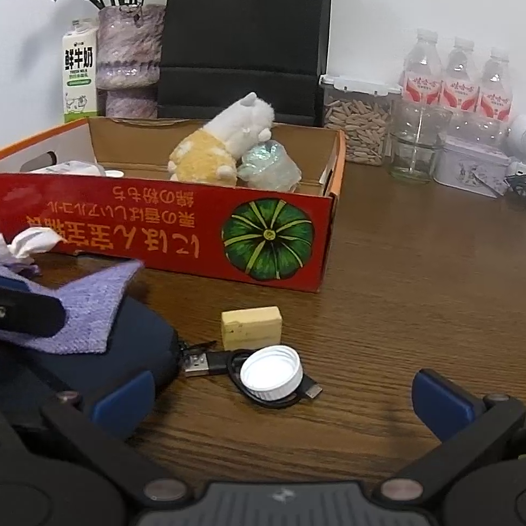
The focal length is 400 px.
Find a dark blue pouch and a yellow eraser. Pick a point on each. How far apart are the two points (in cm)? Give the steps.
Dark blue pouch: pixel (67, 372), depth ≈ 15.5 cm
Yellow eraser: pixel (252, 326), depth ≈ 21.0 cm
Difference in the image plane ≈ 8.0 cm
Depth difference = 21.0 - 15.5 = 5.5 cm
Straight-line distance = √(difference in the image plane² + depth difference²) = √(8.0² + 5.5²) = 9.7 cm
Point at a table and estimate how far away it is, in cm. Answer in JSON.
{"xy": [419, 307], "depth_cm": 27.2}
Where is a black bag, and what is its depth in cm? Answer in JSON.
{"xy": [247, 31], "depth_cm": 50.8}
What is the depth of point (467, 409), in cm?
9.9
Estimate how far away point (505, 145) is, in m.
0.562
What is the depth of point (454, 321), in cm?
26.1
